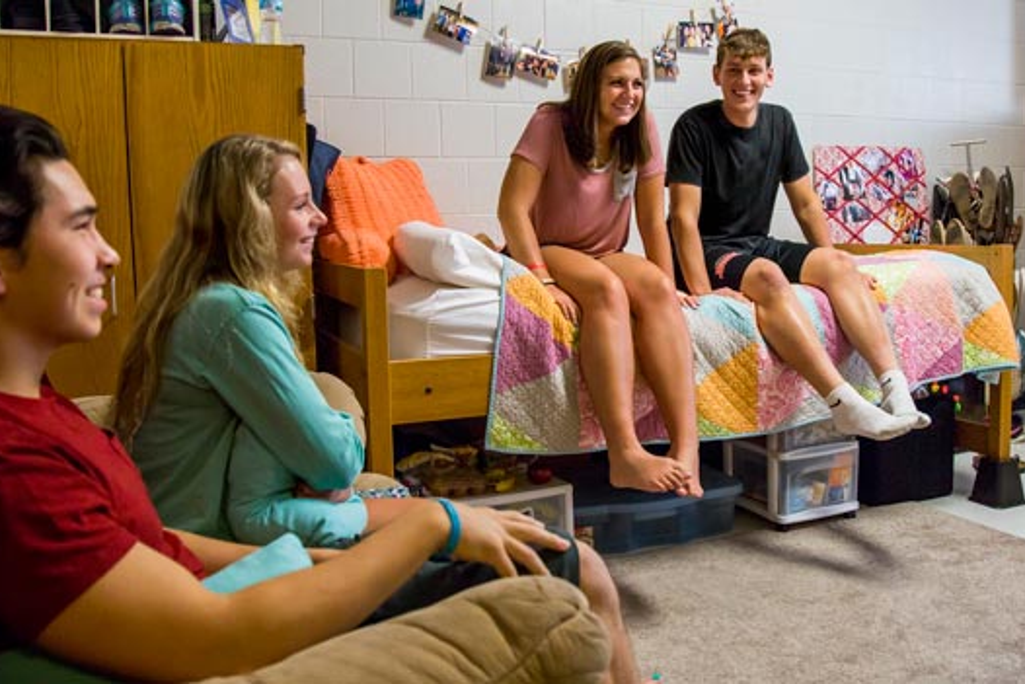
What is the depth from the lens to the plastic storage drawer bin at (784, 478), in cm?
305.9
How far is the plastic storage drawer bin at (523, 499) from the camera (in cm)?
258.8
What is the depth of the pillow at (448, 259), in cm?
244.7
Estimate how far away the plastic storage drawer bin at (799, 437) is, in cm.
302.0
